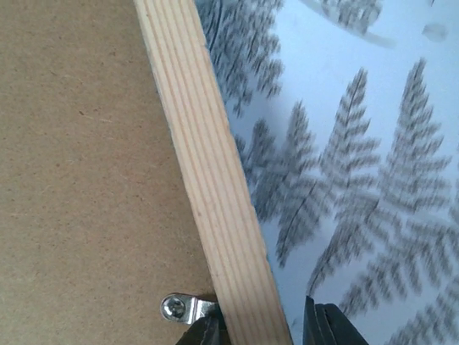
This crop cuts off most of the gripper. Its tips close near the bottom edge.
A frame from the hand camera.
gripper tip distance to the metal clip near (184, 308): 2.4 cm
